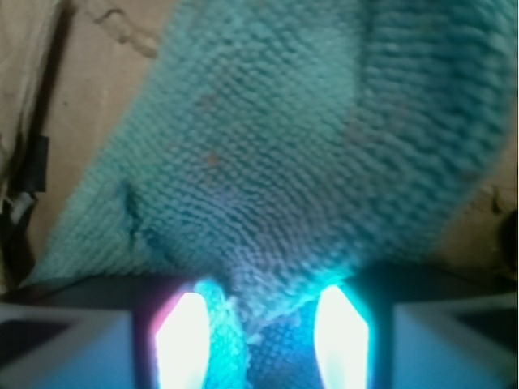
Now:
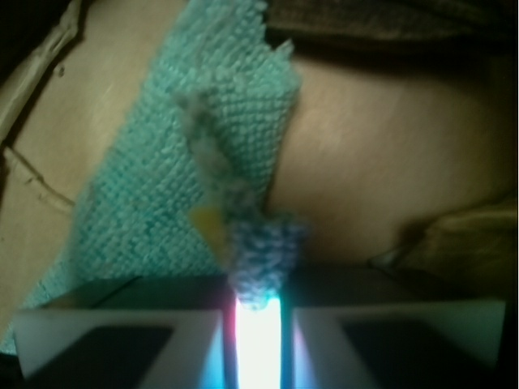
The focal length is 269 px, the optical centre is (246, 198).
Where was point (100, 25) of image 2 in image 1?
out of view
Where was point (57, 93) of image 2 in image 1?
out of view
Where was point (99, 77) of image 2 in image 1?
out of view
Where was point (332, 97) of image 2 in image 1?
out of view
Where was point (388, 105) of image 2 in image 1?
out of view
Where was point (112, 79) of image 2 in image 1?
out of view
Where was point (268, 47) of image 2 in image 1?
out of view
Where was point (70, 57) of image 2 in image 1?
out of view
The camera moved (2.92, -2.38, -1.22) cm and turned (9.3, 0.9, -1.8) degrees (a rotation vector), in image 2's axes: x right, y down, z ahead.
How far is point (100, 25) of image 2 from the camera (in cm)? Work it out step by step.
In image 1: out of view, so can't triangulate
Depth by eye ≈ 6.3 cm
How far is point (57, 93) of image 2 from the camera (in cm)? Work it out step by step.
In image 1: out of view, so can't triangulate
Depth by eye ≈ 6.5 cm
